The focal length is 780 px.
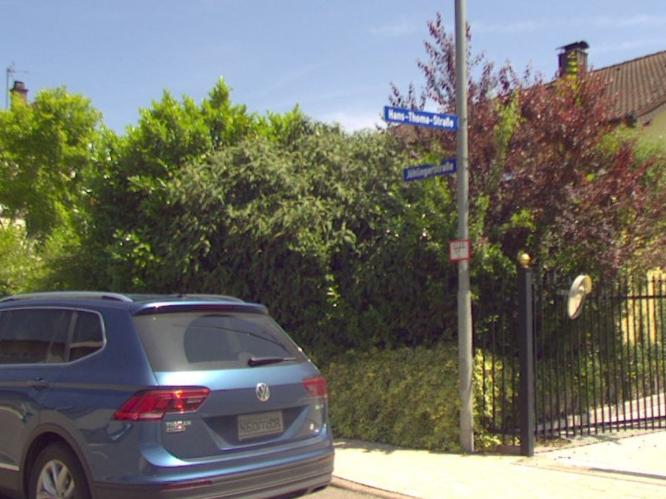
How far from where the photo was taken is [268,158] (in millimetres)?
10411

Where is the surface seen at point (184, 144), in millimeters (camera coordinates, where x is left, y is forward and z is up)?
(2222, 11566, 1504)

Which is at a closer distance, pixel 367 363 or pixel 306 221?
pixel 367 363

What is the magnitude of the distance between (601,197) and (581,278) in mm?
1756

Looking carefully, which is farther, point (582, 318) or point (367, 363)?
point (582, 318)

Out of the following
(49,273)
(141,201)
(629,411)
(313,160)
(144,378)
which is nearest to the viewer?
(144,378)

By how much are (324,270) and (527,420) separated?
2.83 meters

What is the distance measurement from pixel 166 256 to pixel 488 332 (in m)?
4.67

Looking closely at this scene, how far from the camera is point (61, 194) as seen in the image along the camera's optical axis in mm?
20221

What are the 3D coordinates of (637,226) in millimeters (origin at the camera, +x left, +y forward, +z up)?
(-3495, 9148, 246)

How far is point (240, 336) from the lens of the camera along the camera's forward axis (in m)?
4.19

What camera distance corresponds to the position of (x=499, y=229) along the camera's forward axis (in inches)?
335

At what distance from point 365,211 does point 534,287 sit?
7.41ft

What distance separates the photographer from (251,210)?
9.87 meters

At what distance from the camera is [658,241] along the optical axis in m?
10.4

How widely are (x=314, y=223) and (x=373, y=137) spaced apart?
2290 mm

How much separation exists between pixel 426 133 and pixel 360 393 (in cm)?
579

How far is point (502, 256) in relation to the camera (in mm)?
8021

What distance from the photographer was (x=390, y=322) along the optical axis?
29.0 feet

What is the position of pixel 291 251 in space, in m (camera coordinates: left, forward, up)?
(0.50, 9.40, -0.03)

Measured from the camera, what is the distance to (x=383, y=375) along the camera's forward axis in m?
4.56

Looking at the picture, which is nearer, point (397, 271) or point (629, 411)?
point (397, 271)

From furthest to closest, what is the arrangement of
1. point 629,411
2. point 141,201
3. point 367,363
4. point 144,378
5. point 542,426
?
point 141,201
point 629,411
point 542,426
point 367,363
point 144,378
